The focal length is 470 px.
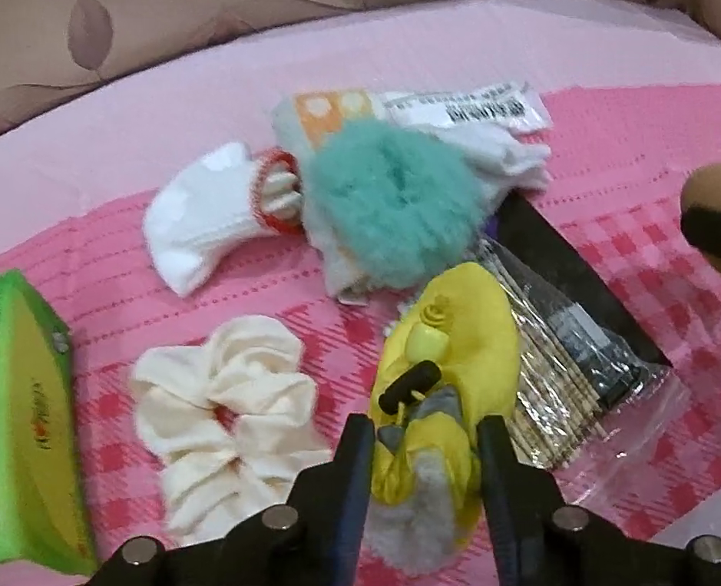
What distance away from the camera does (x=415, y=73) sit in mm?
351

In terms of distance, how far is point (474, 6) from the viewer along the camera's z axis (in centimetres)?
43.2

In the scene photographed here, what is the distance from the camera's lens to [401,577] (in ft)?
0.49

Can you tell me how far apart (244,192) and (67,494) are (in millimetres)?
158

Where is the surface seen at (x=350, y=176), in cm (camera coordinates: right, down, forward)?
(-0.5, -4.8, 19.1)

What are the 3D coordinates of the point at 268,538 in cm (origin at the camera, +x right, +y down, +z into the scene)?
(-1.7, 4.2, 7.3)

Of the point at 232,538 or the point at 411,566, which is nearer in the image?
the point at 232,538

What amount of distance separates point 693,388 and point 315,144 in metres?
0.22

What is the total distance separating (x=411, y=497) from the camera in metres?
0.10

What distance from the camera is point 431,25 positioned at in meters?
0.41

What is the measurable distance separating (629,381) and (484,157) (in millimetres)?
118

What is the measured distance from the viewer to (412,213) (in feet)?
0.60

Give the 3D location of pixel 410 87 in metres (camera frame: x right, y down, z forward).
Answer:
(0.035, -0.158, 0.338)

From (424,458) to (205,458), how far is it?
93mm

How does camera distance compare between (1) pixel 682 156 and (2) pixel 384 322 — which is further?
(1) pixel 682 156

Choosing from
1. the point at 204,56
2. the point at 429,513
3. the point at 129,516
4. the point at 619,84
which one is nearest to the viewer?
the point at 429,513

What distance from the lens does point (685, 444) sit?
16.2 centimetres

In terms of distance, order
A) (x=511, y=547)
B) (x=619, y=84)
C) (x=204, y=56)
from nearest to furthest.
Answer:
(x=511, y=547)
(x=619, y=84)
(x=204, y=56)

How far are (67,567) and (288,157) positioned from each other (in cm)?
21.1

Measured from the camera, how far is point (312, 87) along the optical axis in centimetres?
34.9

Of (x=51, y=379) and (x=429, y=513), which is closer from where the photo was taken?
(x=429, y=513)

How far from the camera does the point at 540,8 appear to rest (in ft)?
1.42

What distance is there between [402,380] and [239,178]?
0.480 ft
